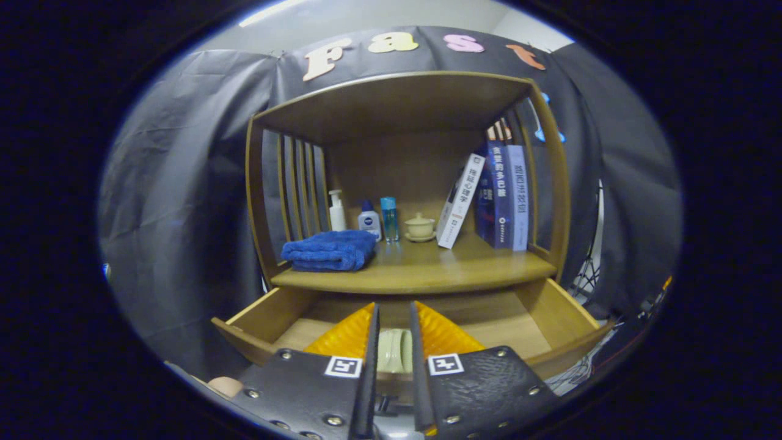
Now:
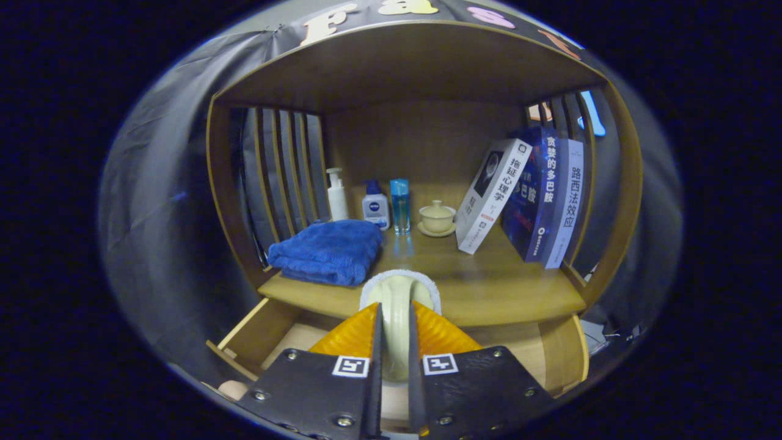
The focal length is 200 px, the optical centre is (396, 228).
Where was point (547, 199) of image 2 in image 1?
[501, 194]
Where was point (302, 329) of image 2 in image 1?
[305, 322]
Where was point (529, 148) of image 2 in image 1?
[482, 159]
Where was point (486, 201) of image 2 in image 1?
[454, 204]
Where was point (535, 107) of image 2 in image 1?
[491, 129]
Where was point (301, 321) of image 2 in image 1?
[305, 316]
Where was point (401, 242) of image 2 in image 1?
[391, 248]
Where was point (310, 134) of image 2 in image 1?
[316, 161]
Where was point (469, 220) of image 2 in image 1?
[444, 222]
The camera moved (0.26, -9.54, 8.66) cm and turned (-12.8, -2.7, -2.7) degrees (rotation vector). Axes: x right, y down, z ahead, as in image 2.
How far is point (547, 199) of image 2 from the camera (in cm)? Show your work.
In image 1: (501, 194)
Lens distortion: too large to triangulate
Depth by eye ≈ 24.6 cm
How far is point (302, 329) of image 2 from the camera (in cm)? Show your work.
In image 1: (305, 322)
Lens distortion: too large to triangulate
Depth by eye ≈ 32.3 cm
